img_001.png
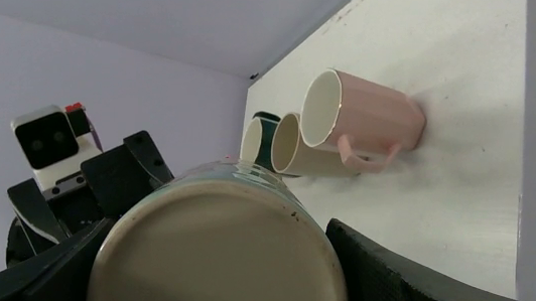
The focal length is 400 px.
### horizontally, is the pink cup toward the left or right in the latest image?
Right

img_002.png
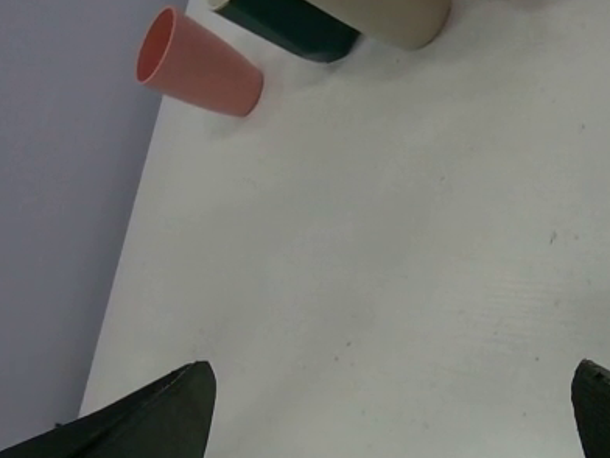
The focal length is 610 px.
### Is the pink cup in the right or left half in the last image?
Left

